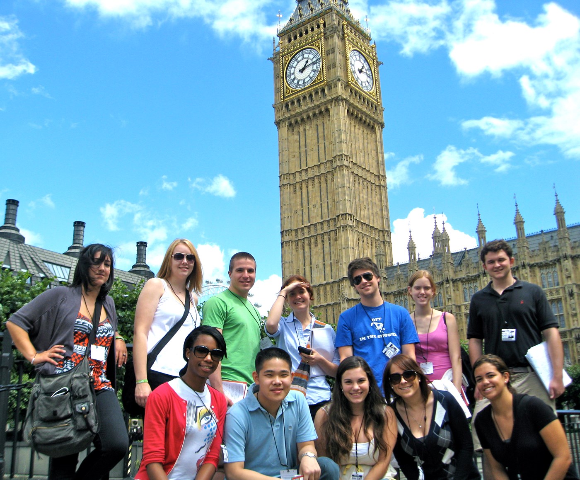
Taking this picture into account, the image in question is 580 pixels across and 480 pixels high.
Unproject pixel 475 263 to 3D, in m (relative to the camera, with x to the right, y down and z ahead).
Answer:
(13.96, 1.73, 40.12)

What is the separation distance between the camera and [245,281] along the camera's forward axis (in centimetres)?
486

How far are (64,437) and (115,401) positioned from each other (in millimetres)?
501

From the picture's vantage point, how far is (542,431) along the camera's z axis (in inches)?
158

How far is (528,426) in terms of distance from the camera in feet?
13.4

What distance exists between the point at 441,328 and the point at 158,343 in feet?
9.15

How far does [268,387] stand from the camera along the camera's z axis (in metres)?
3.91

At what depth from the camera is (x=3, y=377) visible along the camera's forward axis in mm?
4113

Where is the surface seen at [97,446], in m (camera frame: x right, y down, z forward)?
(-1.33, 1.43, 3.69)

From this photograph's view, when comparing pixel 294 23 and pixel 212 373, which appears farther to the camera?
pixel 294 23

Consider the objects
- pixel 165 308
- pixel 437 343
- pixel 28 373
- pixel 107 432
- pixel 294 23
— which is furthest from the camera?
pixel 294 23

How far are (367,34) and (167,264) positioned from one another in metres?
52.5

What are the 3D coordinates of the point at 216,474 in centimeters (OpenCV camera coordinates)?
(-57, 183, 417)

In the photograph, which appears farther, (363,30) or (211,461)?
(363,30)

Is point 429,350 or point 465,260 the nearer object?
point 429,350

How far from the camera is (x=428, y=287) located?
5.35m

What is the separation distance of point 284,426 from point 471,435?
1.69 meters

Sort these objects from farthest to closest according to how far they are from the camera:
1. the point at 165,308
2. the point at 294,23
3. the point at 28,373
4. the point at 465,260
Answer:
1. the point at 294,23
2. the point at 465,260
3. the point at 28,373
4. the point at 165,308

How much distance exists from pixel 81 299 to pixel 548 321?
3960 mm

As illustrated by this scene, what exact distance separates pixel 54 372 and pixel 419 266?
42424 millimetres

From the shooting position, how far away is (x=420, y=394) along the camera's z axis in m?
4.36

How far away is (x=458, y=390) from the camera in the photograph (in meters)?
4.98

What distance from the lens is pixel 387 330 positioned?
5.02 metres
